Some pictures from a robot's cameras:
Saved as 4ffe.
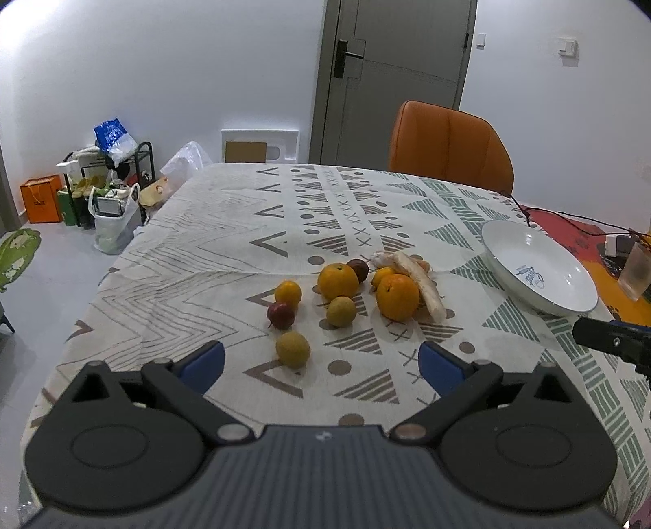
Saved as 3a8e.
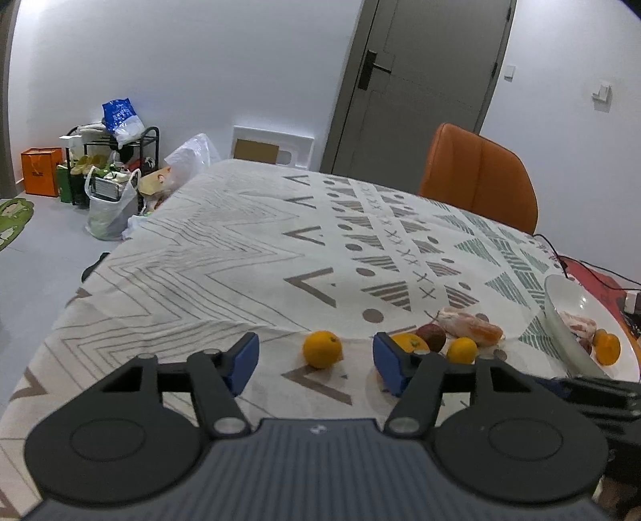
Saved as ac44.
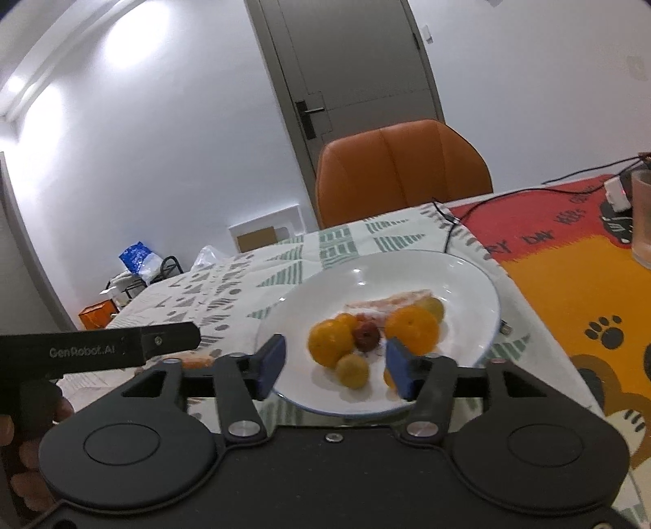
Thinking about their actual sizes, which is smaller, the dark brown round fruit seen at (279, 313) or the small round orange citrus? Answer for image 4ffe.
dark brown round fruit
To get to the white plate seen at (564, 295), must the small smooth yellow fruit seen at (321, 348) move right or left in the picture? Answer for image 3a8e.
right
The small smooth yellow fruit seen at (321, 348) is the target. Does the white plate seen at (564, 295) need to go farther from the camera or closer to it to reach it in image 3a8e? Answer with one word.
closer
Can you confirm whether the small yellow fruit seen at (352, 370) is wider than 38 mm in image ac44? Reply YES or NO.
NO
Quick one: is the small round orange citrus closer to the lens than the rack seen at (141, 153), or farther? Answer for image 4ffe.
closer
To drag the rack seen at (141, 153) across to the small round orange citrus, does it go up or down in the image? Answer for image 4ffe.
down
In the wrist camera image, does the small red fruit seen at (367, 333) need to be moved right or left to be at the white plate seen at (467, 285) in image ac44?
right
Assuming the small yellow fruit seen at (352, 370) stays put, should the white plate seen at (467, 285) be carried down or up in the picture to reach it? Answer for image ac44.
down
